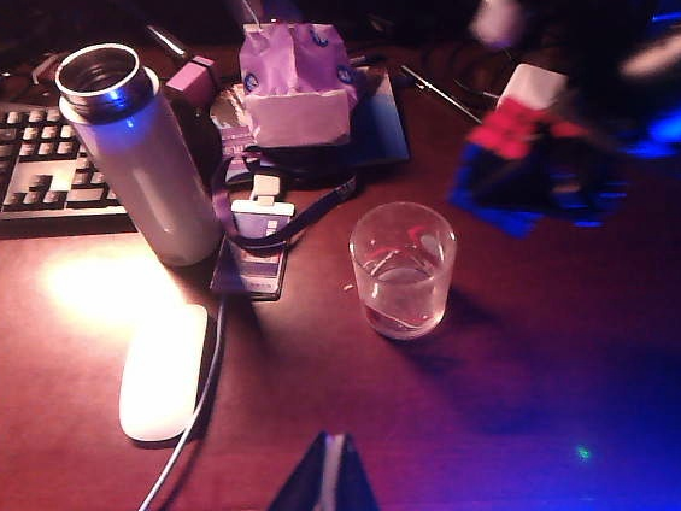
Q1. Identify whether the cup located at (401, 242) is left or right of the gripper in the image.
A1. Right

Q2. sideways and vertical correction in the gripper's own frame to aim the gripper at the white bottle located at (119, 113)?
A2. 17.5 cm left, then 3.7 cm down

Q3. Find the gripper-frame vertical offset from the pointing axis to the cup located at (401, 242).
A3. 15.9 cm down

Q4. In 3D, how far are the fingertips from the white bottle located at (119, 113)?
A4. About 34.6 cm

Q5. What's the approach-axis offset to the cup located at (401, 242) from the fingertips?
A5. About 33.1 cm

